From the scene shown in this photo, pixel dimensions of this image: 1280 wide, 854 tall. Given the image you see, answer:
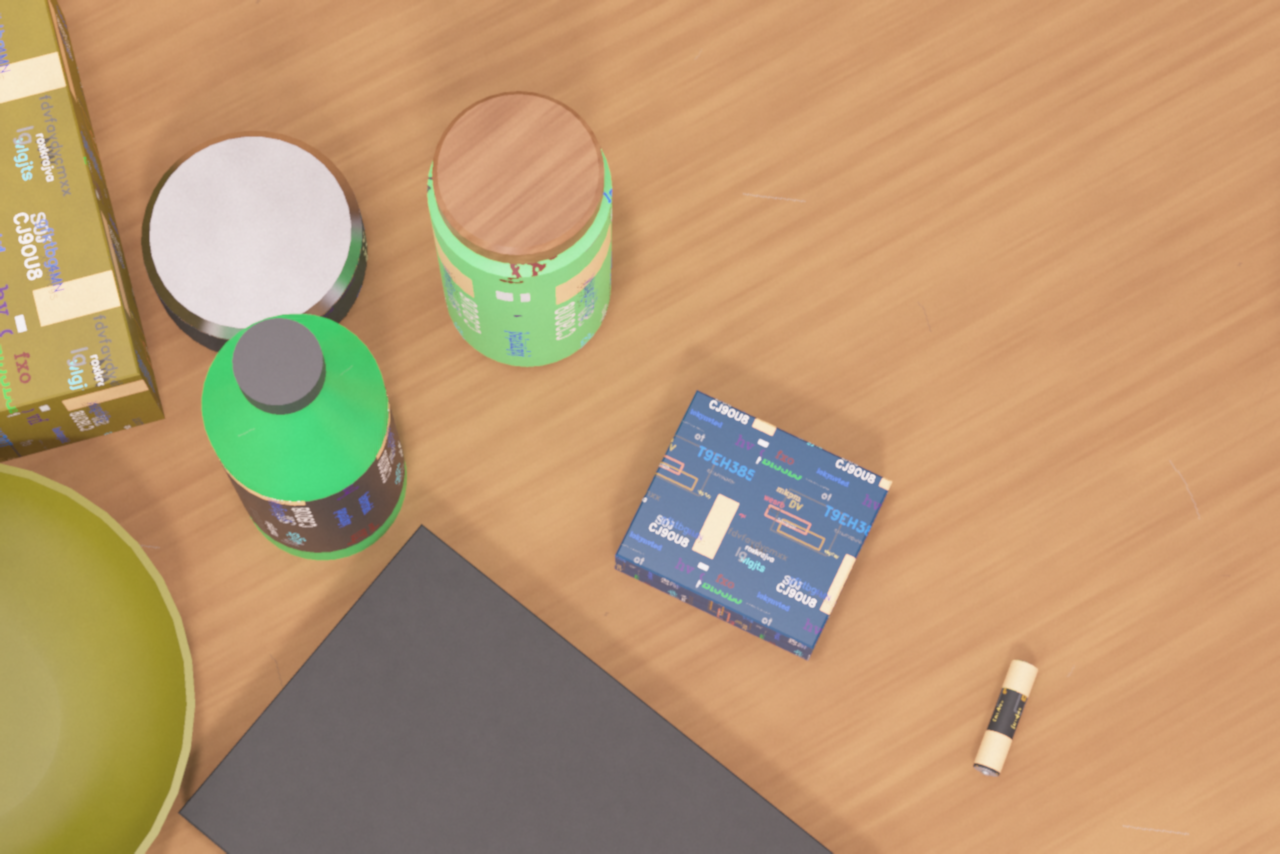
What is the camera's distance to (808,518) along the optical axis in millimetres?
1116

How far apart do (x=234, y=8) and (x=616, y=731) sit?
0.34 metres

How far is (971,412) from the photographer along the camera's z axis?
1.16m

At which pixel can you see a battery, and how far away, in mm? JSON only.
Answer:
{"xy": [1005, 718], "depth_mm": 1115}

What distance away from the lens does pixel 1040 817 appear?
1117 millimetres

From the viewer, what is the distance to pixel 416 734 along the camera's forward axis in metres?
1.10

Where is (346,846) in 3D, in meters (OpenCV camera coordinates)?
(-0.108, 0.154, 1.087)

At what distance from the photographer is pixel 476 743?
109.7cm

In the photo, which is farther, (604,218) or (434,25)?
(434,25)

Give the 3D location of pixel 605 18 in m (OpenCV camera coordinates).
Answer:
(-0.014, -0.165, 1.194)

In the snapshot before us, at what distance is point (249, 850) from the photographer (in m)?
1.09

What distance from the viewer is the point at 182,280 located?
112.8 centimetres

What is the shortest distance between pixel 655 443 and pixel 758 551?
0.223 feet

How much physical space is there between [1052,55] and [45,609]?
455mm

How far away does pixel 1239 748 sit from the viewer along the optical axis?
1124 millimetres

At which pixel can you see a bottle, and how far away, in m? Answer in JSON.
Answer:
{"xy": [306, 435], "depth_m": 1.004}

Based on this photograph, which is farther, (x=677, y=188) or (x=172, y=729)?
(x=677, y=188)

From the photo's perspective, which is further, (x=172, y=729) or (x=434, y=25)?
(x=434, y=25)
